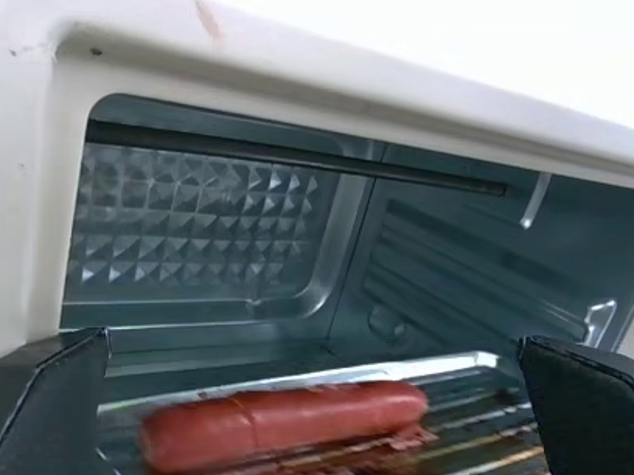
From this photo, how wide is the red sausage in mm?
Roughly 21 millimeters.
Could you estimate how far the red sausage is from the camera in mm?
That's 197 millimeters.
